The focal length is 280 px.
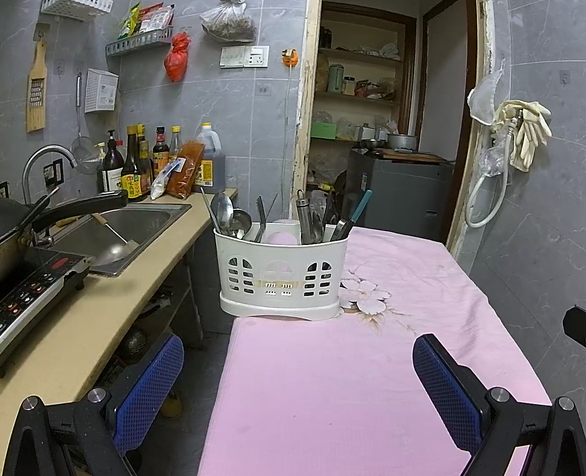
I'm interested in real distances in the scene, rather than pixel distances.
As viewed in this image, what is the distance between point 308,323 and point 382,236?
0.378 m

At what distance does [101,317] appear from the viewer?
331 mm

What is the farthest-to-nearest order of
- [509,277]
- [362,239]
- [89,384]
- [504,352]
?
1. [509,277]
2. [362,239]
3. [504,352]
4. [89,384]

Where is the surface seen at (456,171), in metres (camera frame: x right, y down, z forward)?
(0.703, -0.299, 1.029)

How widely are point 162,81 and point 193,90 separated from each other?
0.476 feet

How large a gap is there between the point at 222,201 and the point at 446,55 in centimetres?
178.6

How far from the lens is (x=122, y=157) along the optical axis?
80.3cm

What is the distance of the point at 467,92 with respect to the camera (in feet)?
2.885

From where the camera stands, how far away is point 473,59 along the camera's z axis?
0.788 meters

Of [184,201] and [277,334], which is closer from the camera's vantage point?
[277,334]

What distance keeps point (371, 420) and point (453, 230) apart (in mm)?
1048

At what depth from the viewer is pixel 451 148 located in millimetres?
1353

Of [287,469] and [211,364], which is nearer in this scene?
[287,469]

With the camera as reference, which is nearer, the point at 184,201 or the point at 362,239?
the point at 362,239

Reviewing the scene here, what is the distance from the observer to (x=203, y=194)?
89.3cm

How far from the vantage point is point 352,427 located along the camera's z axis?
23.6 centimetres

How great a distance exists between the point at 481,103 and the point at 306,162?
72.3 cm

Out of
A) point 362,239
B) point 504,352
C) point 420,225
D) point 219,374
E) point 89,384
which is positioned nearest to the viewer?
point 89,384

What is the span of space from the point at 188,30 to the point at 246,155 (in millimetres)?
565

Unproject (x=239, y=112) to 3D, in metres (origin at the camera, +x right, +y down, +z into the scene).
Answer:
(-0.188, -0.447, 0.898)

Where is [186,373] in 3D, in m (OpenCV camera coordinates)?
(-0.464, 0.577, 1.029)

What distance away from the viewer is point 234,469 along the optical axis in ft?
0.604

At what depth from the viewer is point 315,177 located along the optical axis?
2.194 meters
